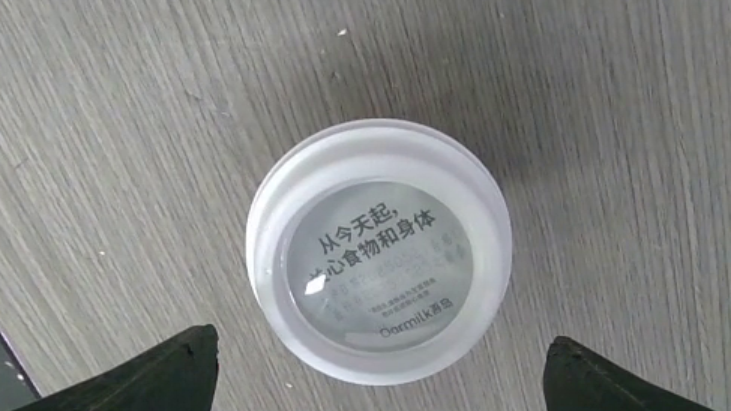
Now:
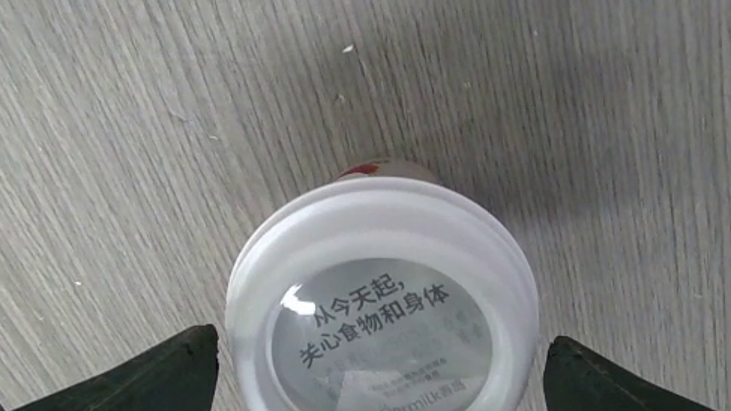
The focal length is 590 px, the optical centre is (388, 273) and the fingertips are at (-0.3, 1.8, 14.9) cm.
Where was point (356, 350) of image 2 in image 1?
[358, 274]
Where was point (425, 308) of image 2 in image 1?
[416, 232]
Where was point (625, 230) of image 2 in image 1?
[589, 188]
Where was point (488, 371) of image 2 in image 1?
[470, 283]
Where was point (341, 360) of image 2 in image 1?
[345, 284]
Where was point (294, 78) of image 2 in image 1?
[296, 59]
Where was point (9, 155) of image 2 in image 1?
[43, 135]
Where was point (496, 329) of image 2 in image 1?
[475, 246]
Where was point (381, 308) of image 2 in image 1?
[378, 235]
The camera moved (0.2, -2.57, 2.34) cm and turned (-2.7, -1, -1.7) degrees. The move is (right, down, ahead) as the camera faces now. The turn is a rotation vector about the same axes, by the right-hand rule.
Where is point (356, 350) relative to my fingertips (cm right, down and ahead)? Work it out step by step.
In image 1: (358, 274)
Lens distortion: small
With the camera's turn undone = (358, 274) rotated by (2.7, 1, 1.7) degrees = (369, 245)
Shift in y = 245 - 350 = -105 px
Pixels from centre = 245 - 273 = -28 px
Depth = (focal length * move down - pixels from centre * move ahead) / shift = (590 * (-2.57) - (-28) * 2.34) / (-105) = (-1516.3 - (-65.52)) / (-105) = -1450.78 / (-105) = 13.8 cm
Right of the camera = (x - centre x) * depth / focal length = (356 - 388) * 13.8 / 590 = -0.7 cm
Down from the camera = (y - centre y) * depth / focal length = (350 - 273) * 13.8 / 590 = 1.8 cm
From the fingertips = (right, down, depth) - fingertips = (-0.7, 1.8, 13.8) - (-0.3, 1.8, 14.9) = (-0.4, 0.0, -1.1) cm
Between the fingers? yes
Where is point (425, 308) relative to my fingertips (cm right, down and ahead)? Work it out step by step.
In image 1: (416, 232)
Lens distortion: small
With the camera's turn undone = (416, 232) rotated by (2.7, 1, 1.7) degrees = (428, 205)
Shift in y = 205 - 308 = -103 px
Pixels from centre = 205 - 273 = -68 px
Depth = (focal length * move down - pixels from centre * move ahead) / shift = (590 * (-2.57) - (-68) * 2.34) / (-103) = (-1516.3 - (-159.12)) / (-103) = -1357.18 / (-103) = 13.2 cm
Right of the camera = (x - centre x) * depth / focal length = (425 - 388) * 13.2 / 590 = 0.8 cm
Down from the camera = (y - centre y) * depth / focal length = (308 - 273) * 13.2 / 590 = 0.8 cm
From the fingertips = (right, down, depth) - fingertips = (0.8, 0.8, 13.2) - (-0.3, 1.8, 14.9) = (1.1, -1.0, -1.7) cm
Between the fingers? no
